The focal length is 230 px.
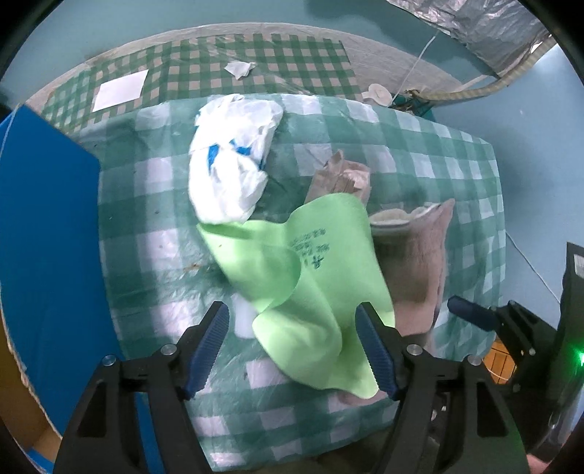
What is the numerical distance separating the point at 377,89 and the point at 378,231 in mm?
913

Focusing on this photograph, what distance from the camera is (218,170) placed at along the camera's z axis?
11.5 cm

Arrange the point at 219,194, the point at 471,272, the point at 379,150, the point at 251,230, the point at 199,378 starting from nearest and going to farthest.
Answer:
the point at 199,378, the point at 219,194, the point at 251,230, the point at 379,150, the point at 471,272

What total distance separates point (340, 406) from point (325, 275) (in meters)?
0.16

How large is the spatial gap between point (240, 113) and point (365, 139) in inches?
4.81

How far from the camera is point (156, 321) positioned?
14.7 cm

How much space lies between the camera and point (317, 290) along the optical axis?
0.408 ft

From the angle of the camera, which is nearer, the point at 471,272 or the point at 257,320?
the point at 257,320

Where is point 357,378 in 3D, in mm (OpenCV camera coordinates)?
(51, 101, 144)

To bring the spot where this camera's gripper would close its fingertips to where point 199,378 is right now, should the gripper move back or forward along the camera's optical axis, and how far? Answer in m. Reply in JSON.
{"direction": "back", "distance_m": 0.061}

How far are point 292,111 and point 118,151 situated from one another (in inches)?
6.24

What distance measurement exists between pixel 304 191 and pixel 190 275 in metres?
0.11

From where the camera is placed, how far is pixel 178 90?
430 millimetres

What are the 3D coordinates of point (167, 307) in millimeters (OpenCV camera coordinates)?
(-95, 48, 150)

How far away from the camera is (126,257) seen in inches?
5.55

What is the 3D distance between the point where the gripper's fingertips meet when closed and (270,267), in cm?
2.5

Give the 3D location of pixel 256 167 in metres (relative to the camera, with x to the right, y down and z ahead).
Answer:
(-0.018, -0.042, 0.116)

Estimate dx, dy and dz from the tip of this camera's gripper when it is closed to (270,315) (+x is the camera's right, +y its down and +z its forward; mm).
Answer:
(-12, 9, 5)

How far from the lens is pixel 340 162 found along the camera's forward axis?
14.3 cm

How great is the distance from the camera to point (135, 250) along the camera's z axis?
14.3cm

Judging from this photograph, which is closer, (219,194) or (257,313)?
(219,194)

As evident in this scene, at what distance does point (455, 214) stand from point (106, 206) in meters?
0.37

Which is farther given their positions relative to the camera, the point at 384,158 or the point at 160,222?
the point at 384,158

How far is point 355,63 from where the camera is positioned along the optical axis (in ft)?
2.16

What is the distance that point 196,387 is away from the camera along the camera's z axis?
0.213ft

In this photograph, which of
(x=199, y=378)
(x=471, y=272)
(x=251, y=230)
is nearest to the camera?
(x=199, y=378)

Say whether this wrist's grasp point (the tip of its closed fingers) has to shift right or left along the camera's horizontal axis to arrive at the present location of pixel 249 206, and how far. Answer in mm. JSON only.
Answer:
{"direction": "left", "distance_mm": 20}
